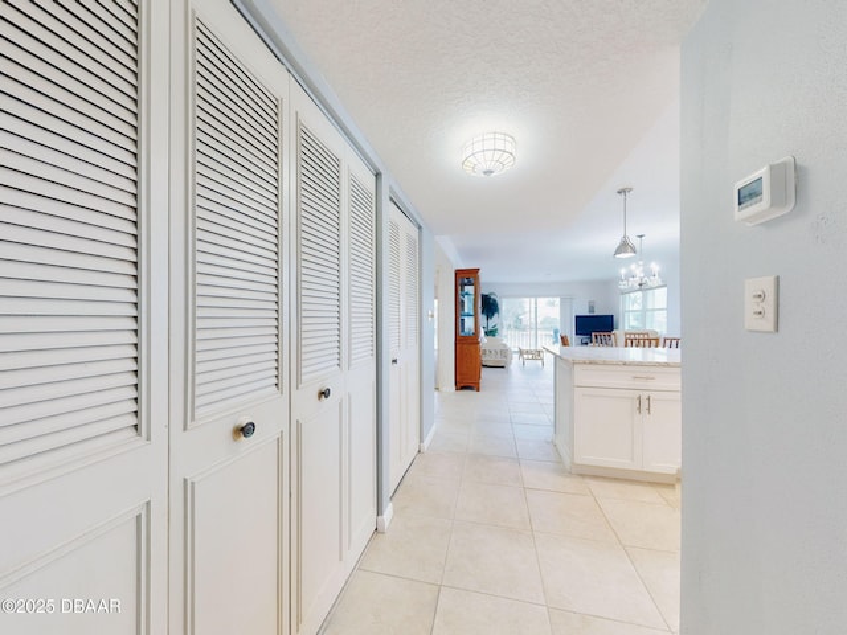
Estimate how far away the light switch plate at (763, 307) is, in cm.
79.6
